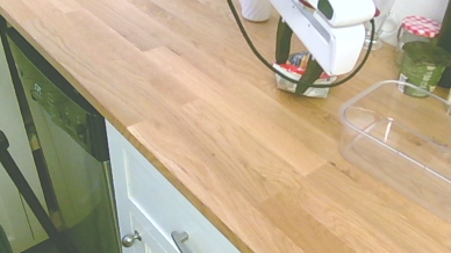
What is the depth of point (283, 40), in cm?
72.9
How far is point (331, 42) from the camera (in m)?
0.592
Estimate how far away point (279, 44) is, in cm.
73.8
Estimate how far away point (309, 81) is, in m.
0.694
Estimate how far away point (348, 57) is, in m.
0.606
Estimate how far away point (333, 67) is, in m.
0.609
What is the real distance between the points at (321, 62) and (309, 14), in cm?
7.0
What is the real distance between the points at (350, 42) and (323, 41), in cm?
4.1
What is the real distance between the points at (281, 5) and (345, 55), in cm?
15.1
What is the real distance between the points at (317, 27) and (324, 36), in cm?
1.9
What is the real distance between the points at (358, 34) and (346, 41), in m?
0.020
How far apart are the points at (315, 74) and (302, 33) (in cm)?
6.7
